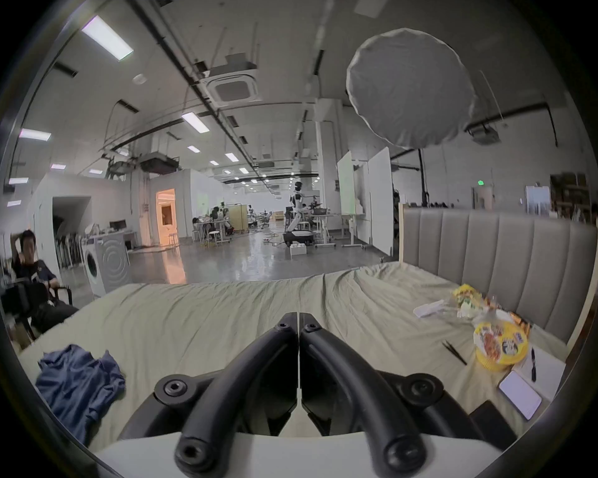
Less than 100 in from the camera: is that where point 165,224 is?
No.
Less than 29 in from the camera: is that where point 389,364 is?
Yes.
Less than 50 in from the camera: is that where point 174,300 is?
Yes.
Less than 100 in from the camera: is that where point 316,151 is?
No.
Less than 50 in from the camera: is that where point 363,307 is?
Yes.
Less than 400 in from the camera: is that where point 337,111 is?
Yes.
